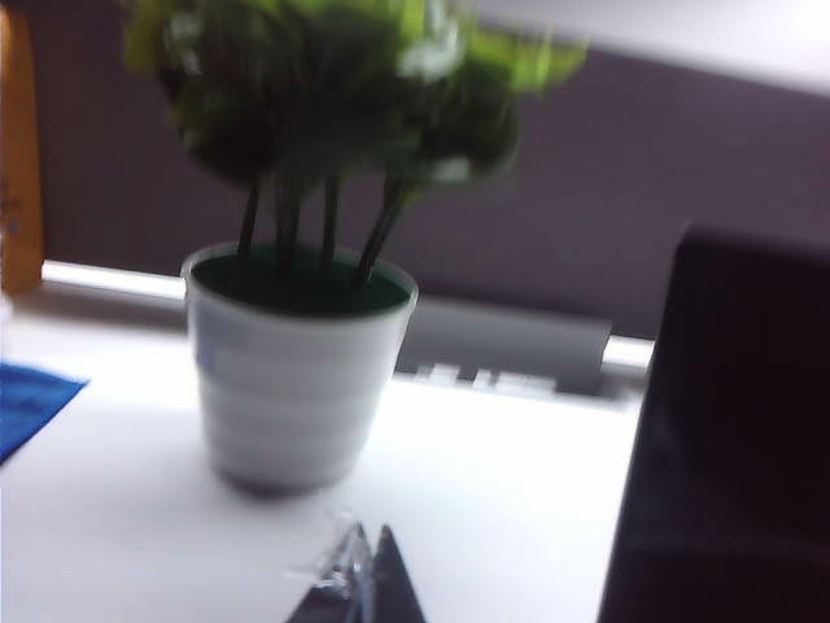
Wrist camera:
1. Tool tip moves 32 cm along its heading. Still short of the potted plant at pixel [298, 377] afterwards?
no
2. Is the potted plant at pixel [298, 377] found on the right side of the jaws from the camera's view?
no
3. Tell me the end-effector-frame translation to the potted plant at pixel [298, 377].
left by 7.2 cm / down by 13.3 cm / forward by 23.5 cm
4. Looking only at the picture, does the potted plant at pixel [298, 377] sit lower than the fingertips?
no
